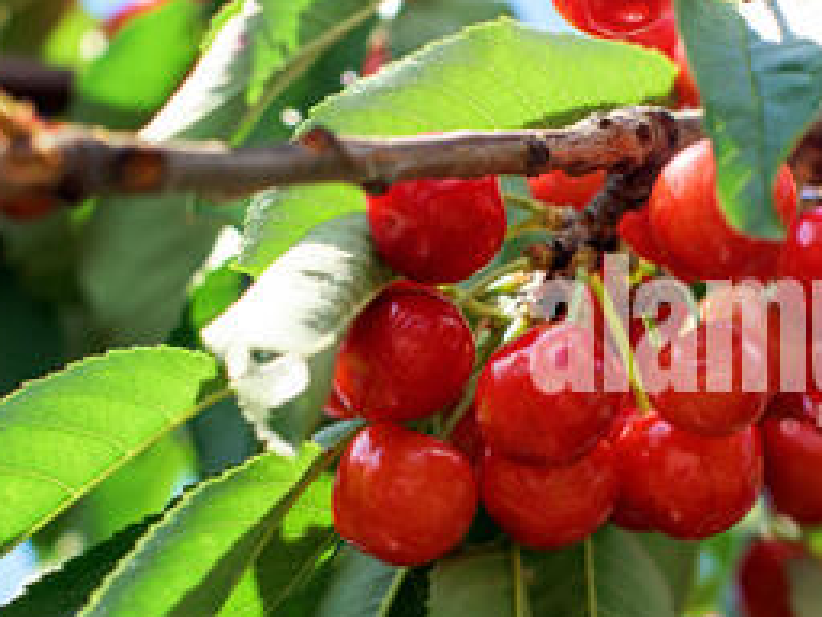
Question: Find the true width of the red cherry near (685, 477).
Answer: 2 cm.

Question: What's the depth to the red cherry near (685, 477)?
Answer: 33 cm.

